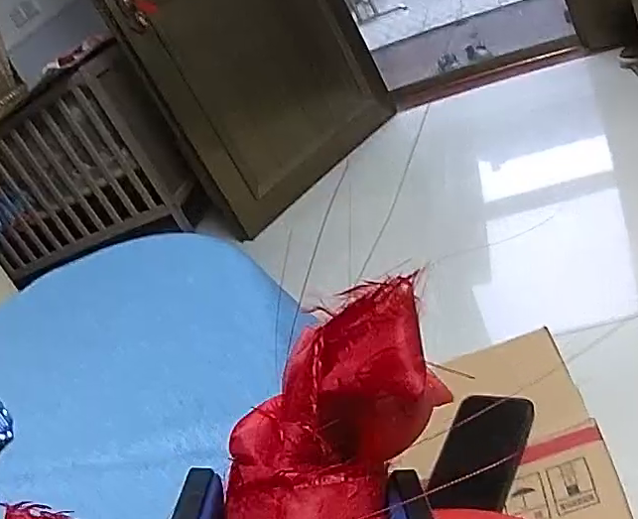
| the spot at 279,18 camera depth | 216 centimetres |
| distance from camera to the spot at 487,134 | 203 centimetres |
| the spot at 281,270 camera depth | 187 centimetres |
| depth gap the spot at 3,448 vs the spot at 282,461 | 41 centimetres |
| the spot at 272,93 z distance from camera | 218 centimetres |
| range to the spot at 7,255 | 261 centimetres |
